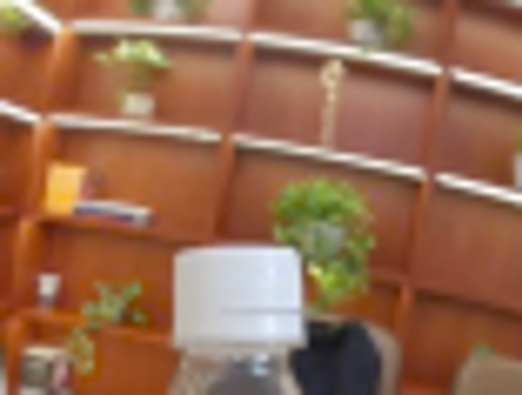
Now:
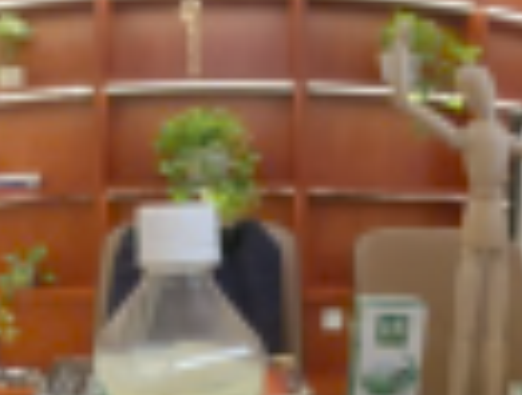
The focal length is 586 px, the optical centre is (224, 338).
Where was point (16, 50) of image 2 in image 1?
[150, 78]
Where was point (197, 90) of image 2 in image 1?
[325, 159]
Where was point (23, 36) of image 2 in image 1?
[159, 66]
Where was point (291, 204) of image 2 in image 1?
[397, 295]
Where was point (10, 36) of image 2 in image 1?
[145, 63]
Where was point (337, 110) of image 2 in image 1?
[462, 207]
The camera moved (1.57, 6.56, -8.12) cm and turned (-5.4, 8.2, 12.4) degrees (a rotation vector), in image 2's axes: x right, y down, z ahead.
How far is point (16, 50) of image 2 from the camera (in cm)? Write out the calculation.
Match in image 1: (150, 78)
Lens distortion: too large to triangulate
Depth ≈ 217.2 cm
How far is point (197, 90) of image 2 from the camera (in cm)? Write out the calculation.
Match in image 1: (325, 159)
Lens distortion: too large to triangulate
Depth ≈ 223.5 cm
